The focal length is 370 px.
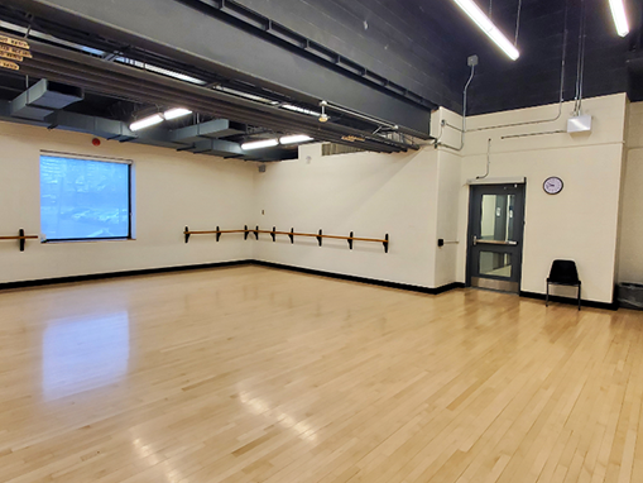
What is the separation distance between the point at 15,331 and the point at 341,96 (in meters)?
4.77

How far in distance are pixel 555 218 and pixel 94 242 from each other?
875 centimetres

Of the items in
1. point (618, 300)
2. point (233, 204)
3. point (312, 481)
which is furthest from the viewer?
point (233, 204)

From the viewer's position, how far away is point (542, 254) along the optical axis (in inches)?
253

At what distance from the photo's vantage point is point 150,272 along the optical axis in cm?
843

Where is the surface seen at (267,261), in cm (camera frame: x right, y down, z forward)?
(-146, 50, 995)

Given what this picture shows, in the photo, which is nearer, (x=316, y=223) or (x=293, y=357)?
(x=293, y=357)

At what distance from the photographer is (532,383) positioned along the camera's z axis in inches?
130

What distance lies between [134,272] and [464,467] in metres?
7.81

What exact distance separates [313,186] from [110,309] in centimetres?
494

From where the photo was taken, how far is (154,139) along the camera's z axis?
290 inches

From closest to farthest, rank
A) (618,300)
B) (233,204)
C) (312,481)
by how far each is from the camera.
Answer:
(312,481)
(618,300)
(233,204)

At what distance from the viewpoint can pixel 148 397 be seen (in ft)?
9.71

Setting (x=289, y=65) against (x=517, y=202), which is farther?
(x=517, y=202)

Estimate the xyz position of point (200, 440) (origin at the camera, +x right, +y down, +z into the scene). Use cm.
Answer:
(-77, 126, 240)

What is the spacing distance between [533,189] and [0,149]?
30.4ft

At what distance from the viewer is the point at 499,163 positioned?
6.78 m

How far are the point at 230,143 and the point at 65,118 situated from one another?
308cm

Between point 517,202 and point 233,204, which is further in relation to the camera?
point 233,204

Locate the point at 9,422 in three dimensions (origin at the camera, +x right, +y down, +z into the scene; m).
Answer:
(-2.14, 1.24, 2.58)

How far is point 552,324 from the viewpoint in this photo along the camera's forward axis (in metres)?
5.10

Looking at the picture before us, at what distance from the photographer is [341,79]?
431cm

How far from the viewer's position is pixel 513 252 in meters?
6.81
